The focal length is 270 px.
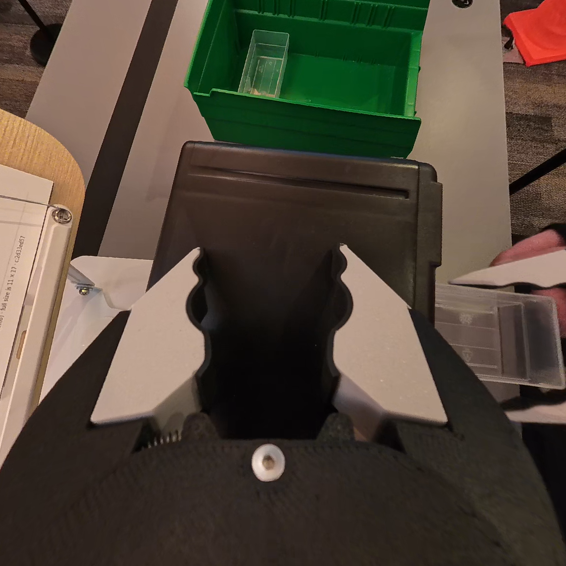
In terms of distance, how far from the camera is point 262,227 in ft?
0.506

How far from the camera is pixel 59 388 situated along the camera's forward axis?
64 mm

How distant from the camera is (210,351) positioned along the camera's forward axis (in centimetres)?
7.5

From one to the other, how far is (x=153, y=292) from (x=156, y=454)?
5.9 cm

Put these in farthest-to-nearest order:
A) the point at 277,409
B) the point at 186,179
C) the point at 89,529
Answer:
1. the point at 186,179
2. the point at 277,409
3. the point at 89,529

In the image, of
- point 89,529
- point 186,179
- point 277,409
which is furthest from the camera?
point 186,179

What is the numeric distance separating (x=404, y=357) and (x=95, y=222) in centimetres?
44.5

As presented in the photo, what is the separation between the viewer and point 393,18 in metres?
0.382

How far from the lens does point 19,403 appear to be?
167 mm

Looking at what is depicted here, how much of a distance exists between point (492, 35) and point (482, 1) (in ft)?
0.250

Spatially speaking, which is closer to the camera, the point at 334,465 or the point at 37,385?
the point at 334,465

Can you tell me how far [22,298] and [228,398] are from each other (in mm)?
171

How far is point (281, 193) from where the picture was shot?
0.522 feet

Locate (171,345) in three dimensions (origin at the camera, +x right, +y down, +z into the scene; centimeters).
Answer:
(-3.3, 1.8, 7.6)

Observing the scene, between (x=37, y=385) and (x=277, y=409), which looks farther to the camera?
(x=37, y=385)

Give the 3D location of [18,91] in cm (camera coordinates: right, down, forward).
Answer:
(-127.6, -92.7, 120.1)

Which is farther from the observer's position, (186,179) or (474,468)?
(186,179)

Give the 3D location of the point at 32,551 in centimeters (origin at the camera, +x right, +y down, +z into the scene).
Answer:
(-3.7, 3.9, 3.9)

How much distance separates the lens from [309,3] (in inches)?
14.81

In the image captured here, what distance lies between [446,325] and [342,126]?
0.264 meters

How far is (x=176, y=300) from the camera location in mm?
93

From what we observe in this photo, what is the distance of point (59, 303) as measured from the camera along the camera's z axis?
194mm

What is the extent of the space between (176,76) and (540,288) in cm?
54.8
